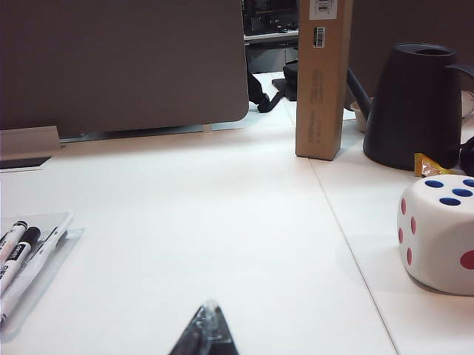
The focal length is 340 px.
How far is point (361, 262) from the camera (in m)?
0.344
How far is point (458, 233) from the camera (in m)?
0.272
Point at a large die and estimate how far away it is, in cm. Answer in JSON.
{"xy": [435, 221], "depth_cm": 27.9}
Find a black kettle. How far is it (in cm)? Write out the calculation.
Location: (413, 115)
Endpoints: (410, 44), (410, 169)
Apparent size = 169 − 44 = 125 px
True size ≈ 18.9 cm
Depth = focal length × true size ÷ apparent size = 340 × 18.9 ÷ 125 = 51.4 cm
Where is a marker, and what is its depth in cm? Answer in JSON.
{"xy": [10, 268], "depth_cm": 35.5}
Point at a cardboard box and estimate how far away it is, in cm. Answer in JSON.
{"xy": [324, 20], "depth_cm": 49.2}
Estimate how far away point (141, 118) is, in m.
0.750
